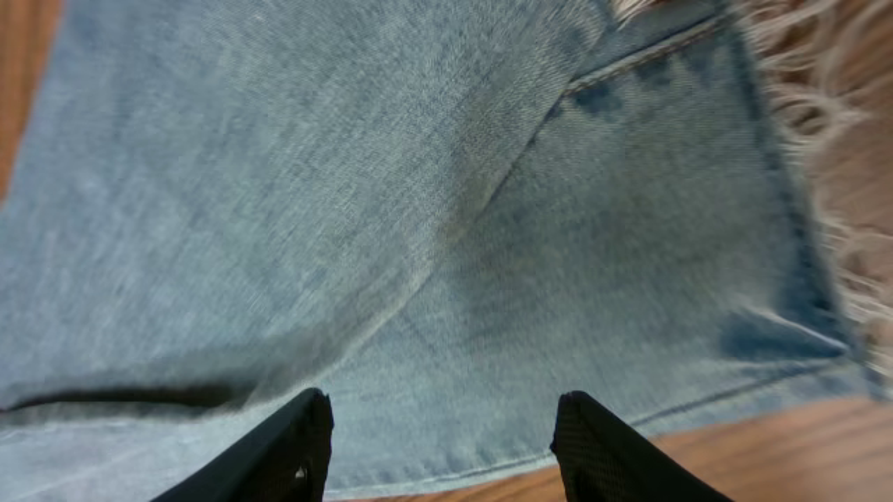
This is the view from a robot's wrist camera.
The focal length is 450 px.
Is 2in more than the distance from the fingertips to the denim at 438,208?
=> No
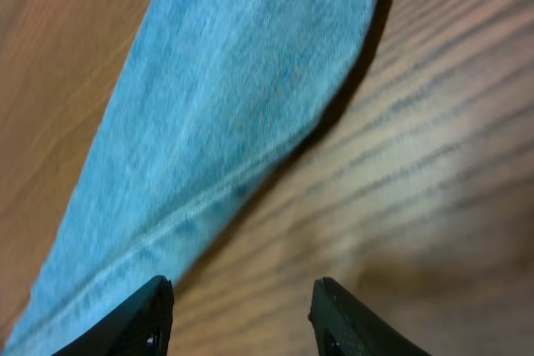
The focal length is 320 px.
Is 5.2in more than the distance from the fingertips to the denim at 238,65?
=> Yes
